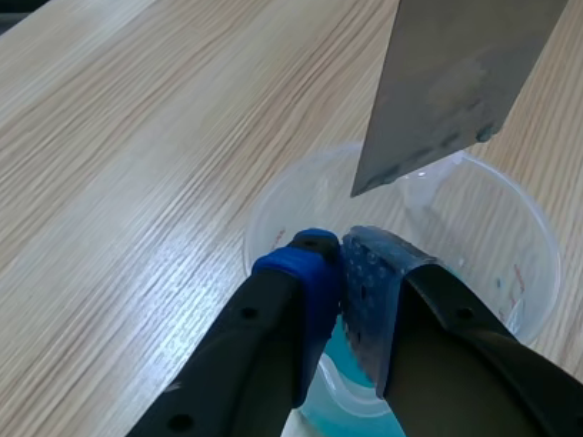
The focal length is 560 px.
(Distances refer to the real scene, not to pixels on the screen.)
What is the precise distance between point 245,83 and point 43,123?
0.410 ft

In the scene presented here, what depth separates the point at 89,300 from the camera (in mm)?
263

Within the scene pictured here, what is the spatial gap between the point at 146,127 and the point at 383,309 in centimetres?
26.2

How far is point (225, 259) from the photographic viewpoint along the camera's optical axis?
27.5 centimetres

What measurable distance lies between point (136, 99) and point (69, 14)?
0.12 metres

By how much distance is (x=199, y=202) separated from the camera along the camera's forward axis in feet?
0.98

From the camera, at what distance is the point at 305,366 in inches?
4.25

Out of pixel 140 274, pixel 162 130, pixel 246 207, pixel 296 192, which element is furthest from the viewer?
pixel 162 130

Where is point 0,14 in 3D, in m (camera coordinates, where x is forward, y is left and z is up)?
(1.709, 0.882, 0.618)

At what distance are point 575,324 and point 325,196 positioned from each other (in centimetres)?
13.2

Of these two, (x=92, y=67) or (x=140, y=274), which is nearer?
(x=140, y=274)

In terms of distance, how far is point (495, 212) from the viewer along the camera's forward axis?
192 mm

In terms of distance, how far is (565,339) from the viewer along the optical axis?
24.2 cm

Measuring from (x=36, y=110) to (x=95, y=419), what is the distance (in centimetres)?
20.7

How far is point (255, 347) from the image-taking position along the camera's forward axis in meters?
0.08

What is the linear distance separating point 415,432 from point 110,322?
18.9cm

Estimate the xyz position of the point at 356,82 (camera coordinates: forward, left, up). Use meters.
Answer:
(0.355, -0.041, 0.086)

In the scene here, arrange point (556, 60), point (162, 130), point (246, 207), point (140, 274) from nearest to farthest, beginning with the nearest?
1. point (140, 274)
2. point (246, 207)
3. point (162, 130)
4. point (556, 60)

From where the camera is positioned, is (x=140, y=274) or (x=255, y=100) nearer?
(x=140, y=274)

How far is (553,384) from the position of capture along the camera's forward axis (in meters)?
0.07

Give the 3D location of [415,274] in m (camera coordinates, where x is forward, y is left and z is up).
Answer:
(0.099, -0.022, -0.010)

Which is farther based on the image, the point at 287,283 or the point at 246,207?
the point at 246,207

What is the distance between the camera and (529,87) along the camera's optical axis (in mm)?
346
